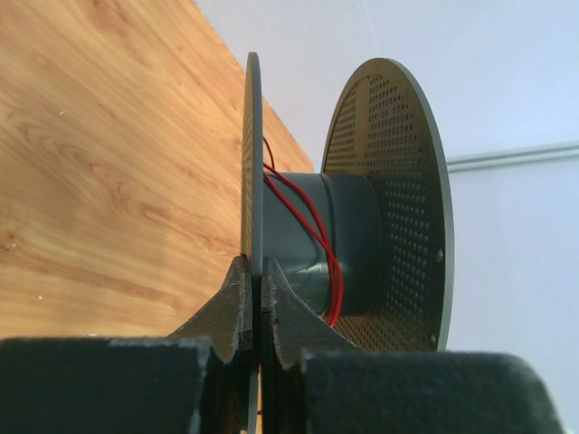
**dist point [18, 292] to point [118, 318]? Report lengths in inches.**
4.5

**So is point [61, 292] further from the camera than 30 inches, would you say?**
no

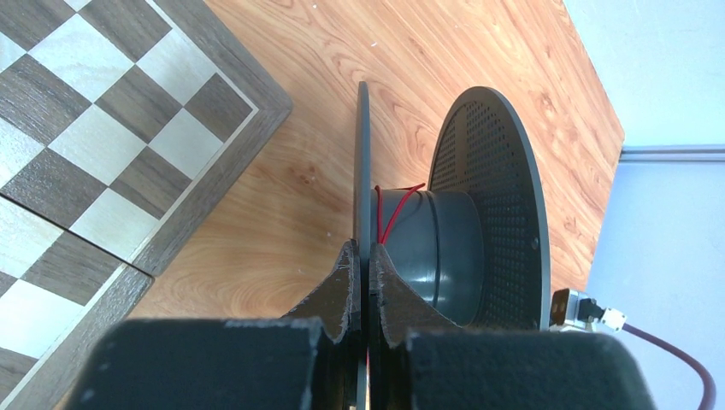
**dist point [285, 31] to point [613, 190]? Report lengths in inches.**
34.2

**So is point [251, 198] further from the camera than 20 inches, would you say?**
no

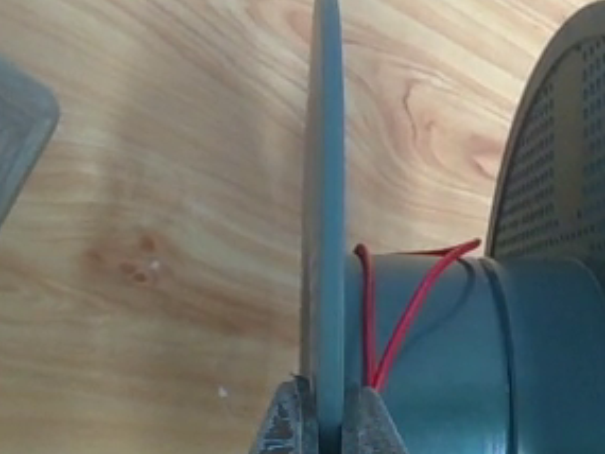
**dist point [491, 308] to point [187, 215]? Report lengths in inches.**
6.1

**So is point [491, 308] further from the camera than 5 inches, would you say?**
yes

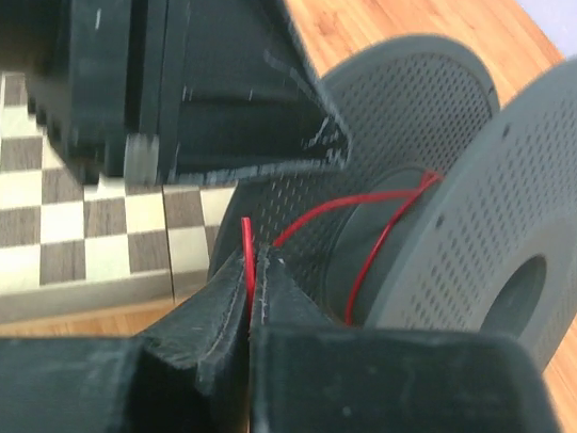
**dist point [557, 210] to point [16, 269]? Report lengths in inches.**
12.5

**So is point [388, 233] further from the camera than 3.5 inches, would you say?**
yes

